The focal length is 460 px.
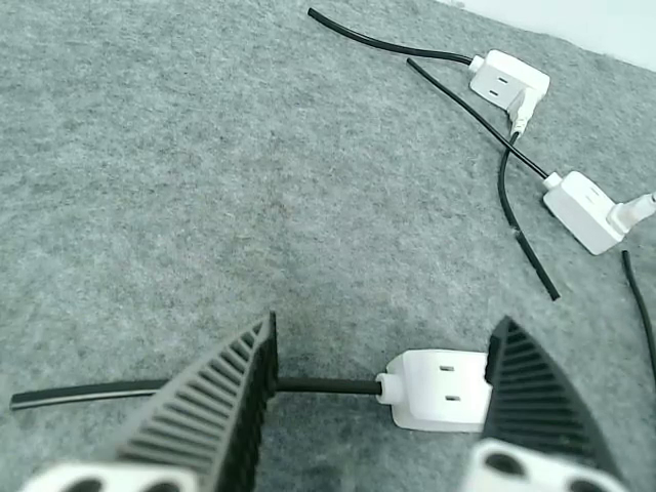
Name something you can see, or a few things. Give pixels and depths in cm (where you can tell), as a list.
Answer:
- socket [437,390]: 18.2 cm
- cord [328,385]

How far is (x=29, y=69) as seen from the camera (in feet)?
0.739

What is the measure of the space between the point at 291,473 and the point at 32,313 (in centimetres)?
10.9

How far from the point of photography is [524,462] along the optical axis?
0.077 m

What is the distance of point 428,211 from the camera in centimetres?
26.2

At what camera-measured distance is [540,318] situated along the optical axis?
245mm

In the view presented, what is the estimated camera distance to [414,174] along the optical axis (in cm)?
27.6

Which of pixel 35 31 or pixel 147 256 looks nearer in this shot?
pixel 147 256

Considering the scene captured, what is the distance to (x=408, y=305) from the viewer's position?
8.73 inches

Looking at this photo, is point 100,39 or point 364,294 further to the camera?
point 100,39

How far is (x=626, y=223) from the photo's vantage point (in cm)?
27.1

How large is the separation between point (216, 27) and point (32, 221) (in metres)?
0.175

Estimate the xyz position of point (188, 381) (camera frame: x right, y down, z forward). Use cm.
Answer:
(-2.7, 2.6, 9.1)

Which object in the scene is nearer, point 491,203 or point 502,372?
point 502,372

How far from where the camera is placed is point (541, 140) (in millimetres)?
342

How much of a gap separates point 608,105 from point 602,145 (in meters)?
0.069

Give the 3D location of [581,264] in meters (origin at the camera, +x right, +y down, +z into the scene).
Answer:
(0.154, 0.011, 0.280)

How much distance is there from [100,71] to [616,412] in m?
0.312
